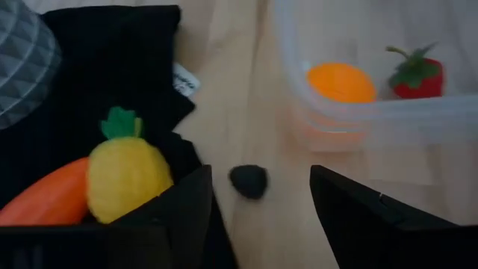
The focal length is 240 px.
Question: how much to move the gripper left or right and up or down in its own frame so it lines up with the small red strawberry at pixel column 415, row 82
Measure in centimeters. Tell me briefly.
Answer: Shift 11.4 centimeters to the right and 3.4 centimeters up.

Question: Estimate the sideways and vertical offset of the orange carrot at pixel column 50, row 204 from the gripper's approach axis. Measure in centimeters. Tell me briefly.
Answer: It's 12.5 centimeters to the left and 3.2 centimeters down.

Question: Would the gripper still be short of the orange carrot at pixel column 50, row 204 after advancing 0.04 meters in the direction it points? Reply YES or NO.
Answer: NO

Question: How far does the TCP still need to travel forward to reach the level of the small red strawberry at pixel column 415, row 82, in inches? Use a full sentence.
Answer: For the fingertips to be even with the small red strawberry at pixel column 415, row 82, the arm must advance 3.0 inches.

